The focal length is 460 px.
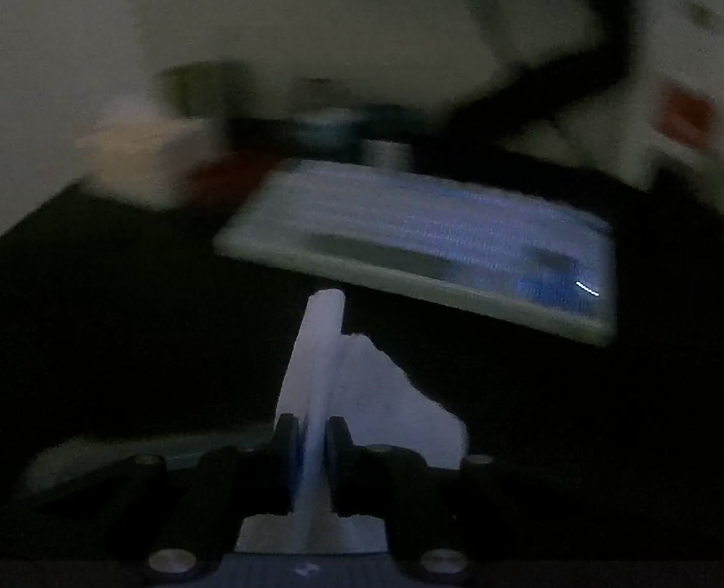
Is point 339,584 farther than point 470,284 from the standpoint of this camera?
No

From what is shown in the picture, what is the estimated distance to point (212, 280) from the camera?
1.193ft

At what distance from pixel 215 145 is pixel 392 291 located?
0.264m

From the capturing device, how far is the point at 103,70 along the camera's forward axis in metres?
0.627

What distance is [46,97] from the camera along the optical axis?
26.00 inches

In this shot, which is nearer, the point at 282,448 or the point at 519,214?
the point at 282,448

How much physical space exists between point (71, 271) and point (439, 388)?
345mm

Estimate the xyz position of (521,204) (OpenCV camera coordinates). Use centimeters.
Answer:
(13.9, -7.7, 38.4)

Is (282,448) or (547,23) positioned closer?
(282,448)

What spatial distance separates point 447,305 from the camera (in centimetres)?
33.5

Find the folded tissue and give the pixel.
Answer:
(373, 390)

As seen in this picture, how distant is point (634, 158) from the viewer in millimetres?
483

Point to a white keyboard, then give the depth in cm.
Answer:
(423, 248), 35.3 cm

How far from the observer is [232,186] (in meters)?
0.431

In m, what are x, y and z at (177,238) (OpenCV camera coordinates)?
(-0.171, -0.053, 0.410)

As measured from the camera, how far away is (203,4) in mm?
539

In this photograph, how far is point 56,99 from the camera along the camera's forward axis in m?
0.664

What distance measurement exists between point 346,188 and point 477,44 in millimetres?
258

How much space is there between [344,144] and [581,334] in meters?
0.309

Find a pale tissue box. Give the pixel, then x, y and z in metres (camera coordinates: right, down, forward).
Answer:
[138,149], at (-0.215, -0.145, 0.405)
